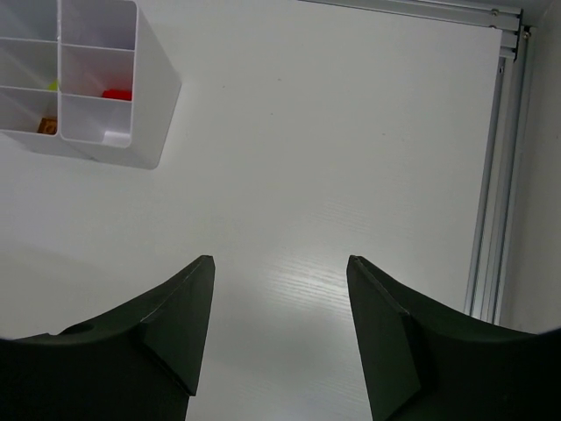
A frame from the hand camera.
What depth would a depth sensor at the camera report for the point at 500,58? 46.7 centimetres
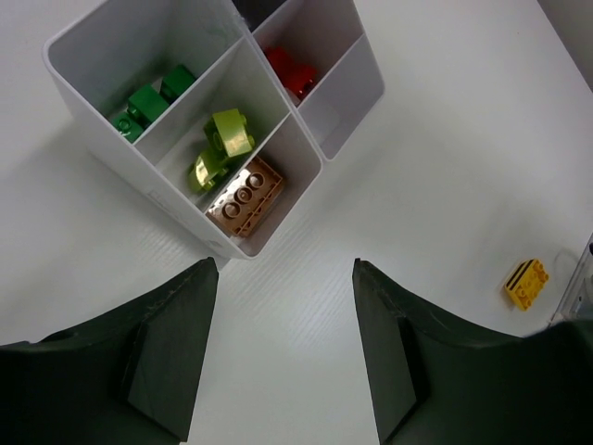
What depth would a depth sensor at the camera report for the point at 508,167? 47.1 centimetres
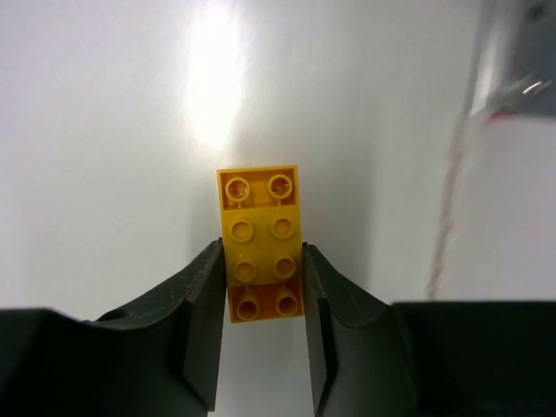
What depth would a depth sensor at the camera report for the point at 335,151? 15.4 centimetres
